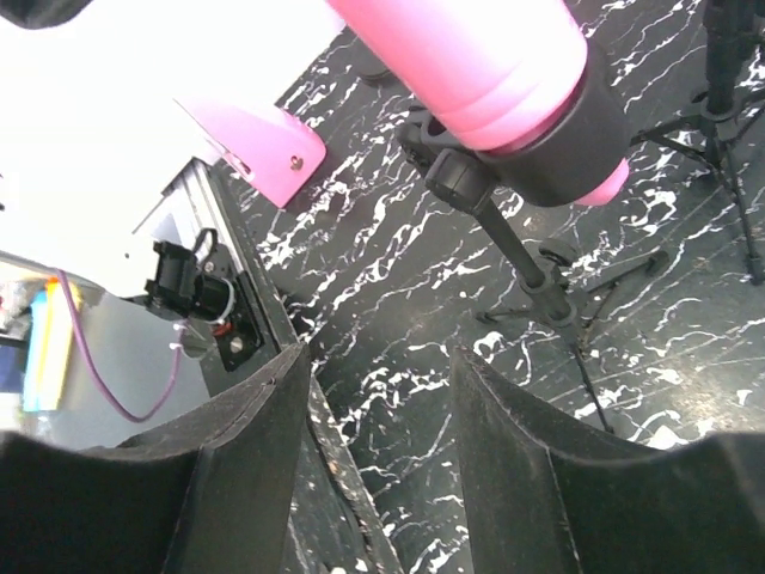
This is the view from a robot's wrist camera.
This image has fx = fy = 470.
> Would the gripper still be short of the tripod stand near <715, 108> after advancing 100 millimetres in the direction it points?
yes
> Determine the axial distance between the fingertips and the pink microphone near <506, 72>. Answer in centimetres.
7.6 centimetres
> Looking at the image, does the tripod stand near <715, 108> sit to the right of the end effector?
yes
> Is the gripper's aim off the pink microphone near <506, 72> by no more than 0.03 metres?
no
